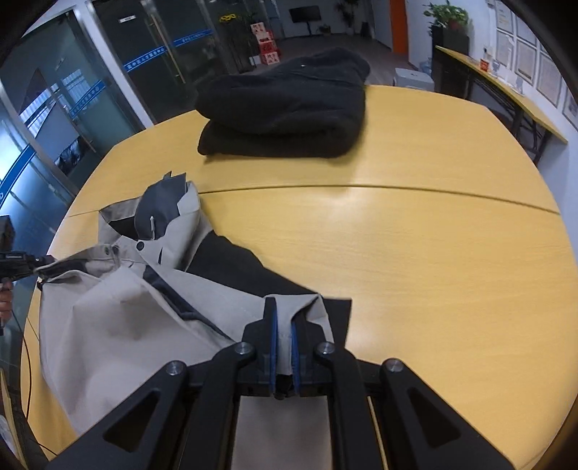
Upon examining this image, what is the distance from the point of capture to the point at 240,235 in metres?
0.261

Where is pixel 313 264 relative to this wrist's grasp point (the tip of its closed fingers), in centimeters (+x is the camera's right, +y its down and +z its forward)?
(3.1, -1.8, 9.5)

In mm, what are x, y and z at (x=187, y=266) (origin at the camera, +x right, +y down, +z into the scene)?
(-109, 23, 236)

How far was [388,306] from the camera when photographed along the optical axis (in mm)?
185

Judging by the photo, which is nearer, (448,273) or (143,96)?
(448,273)

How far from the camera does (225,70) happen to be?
273.1 cm

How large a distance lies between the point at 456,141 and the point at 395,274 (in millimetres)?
323

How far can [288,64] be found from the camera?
0.369 metres

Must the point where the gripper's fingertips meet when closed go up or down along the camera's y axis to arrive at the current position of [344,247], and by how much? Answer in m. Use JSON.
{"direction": "up", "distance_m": 0.035}

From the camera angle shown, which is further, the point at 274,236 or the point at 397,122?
the point at 397,122

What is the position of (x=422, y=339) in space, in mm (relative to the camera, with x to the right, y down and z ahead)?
(129, 86, 159)

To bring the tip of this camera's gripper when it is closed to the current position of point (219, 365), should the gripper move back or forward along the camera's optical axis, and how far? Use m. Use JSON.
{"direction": "back", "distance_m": 0.065}

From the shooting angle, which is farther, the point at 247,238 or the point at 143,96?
the point at 143,96

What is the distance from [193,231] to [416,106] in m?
0.529

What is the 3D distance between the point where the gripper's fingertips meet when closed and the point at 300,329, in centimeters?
3.9

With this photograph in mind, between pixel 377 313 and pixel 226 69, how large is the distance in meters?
4.124

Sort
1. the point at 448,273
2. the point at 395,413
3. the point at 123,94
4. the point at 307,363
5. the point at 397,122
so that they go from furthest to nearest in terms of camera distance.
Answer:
the point at 123,94, the point at 397,122, the point at 448,273, the point at 307,363, the point at 395,413

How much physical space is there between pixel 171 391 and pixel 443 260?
0.828ft

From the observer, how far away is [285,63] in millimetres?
373

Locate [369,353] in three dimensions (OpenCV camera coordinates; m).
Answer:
(0.076, 0.094, 0.167)

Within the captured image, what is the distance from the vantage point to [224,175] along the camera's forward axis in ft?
1.094

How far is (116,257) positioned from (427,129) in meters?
0.591

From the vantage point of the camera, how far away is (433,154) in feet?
0.899

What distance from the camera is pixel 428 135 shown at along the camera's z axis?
0.989 ft

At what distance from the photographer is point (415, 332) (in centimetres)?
16.5

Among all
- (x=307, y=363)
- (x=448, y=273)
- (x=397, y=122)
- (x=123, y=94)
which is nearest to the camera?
(x=307, y=363)

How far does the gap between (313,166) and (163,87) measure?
2677mm
